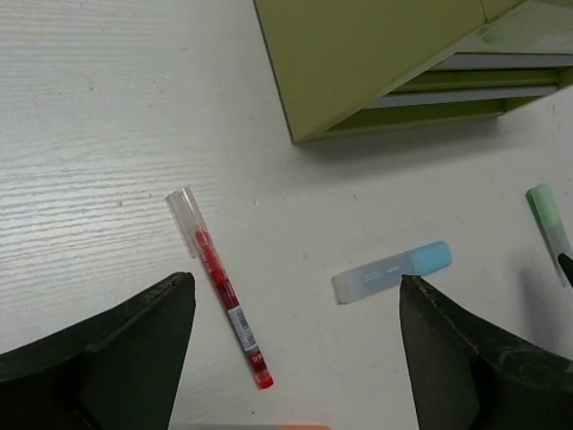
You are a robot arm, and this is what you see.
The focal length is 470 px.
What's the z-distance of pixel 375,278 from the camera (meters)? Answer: About 0.36 m from the camera.
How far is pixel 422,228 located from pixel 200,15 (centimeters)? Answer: Just about 25 cm.
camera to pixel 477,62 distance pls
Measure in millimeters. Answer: It's about 277 mm away.
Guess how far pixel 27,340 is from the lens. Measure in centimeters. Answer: I'd say 25 cm.
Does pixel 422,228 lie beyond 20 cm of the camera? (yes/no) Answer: Yes
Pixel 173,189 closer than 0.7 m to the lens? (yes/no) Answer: Yes
